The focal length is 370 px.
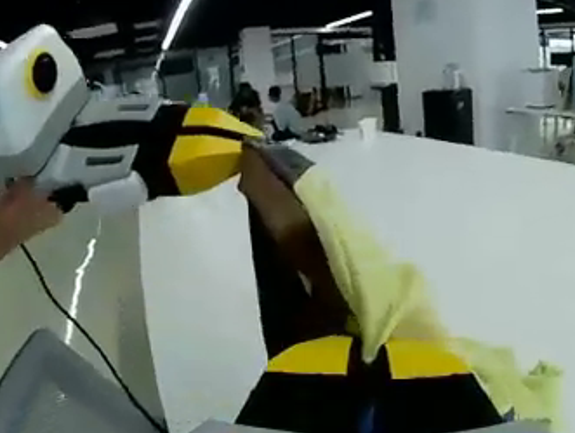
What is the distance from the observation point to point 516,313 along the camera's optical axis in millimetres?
401

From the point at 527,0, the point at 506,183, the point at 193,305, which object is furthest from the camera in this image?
the point at 527,0

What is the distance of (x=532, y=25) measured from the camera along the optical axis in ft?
8.266

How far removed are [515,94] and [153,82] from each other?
6.081 meters

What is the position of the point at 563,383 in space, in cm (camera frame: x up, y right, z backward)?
(-18.7, 27.1, -27.5)

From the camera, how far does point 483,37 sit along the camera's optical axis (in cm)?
235.9

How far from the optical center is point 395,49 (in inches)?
126.35

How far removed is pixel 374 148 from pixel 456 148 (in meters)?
0.335

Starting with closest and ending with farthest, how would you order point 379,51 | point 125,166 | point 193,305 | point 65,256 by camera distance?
point 125,166 < point 193,305 < point 65,256 < point 379,51

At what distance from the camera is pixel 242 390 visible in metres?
0.388

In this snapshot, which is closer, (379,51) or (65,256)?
(65,256)

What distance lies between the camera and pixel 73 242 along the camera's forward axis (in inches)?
137.50

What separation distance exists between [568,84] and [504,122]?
0.766 meters

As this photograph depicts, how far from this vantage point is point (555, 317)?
14.58 inches

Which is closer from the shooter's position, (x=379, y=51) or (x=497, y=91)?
(x=497, y=91)

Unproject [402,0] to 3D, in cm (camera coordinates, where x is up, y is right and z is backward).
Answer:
(203.7, 100.5, -291.9)

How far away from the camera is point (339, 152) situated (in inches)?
58.01

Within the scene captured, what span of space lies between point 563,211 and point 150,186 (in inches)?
31.29

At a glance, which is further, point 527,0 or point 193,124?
point 527,0

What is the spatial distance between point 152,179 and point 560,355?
43.1 cm

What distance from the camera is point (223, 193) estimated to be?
3.707 feet

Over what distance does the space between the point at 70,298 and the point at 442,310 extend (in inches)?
110.89

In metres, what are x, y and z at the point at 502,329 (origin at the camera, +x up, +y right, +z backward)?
(-0.149, 0.257, -0.384)
